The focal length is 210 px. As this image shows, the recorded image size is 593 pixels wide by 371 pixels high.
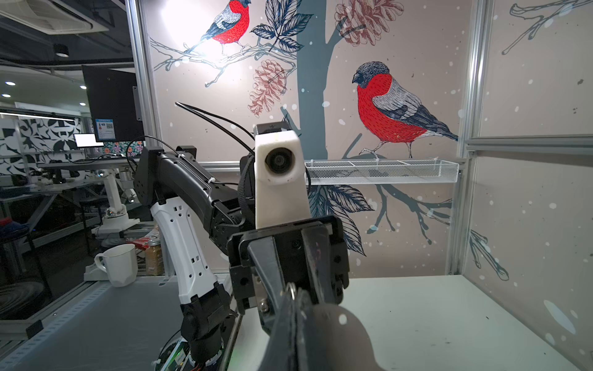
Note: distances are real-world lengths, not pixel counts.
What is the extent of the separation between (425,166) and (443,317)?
393mm

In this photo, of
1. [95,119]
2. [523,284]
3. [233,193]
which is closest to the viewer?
[233,193]

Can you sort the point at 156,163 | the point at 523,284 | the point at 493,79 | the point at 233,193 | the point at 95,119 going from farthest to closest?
the point at 95,119
the point at 493,79
the point at 523,284
the point at 156,163
the point at 233,193

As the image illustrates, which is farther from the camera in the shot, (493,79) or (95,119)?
(95,119)

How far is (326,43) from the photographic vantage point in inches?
25.94

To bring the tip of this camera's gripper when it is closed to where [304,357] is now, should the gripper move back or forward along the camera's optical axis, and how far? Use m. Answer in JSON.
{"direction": "back", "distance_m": 0.034}

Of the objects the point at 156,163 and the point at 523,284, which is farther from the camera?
the point at 523,284

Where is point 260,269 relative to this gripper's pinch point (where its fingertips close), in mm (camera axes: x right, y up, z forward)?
(-23, -5, 49)

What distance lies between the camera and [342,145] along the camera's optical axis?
0.708 metres

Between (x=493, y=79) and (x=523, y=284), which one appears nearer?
(x=523, y=284)

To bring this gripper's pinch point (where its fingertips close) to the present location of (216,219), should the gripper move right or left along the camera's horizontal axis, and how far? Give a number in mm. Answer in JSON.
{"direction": "left", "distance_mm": 113}

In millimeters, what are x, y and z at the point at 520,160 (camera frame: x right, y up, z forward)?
(591, 53, 547)

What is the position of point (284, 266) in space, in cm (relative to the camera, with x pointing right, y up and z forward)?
(-1.0, -6.5, 17.3)

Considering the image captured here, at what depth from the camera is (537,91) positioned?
0.508m

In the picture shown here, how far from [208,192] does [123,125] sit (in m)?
0.687

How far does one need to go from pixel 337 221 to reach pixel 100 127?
917 mm

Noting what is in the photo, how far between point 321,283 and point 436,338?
546 millimetres

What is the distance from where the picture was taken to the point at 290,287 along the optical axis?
9.2 cm

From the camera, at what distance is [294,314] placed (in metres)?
0.077

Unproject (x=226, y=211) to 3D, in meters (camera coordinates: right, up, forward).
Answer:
(-0.100, -0.039, 0.299)

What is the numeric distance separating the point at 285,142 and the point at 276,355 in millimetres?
116

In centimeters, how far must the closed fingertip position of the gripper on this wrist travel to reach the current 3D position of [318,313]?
2.0

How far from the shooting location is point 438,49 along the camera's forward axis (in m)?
0.657

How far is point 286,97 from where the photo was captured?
2.246ft

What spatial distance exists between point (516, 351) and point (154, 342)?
811 mm

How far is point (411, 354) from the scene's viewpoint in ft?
1.476

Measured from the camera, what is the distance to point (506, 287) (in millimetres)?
591
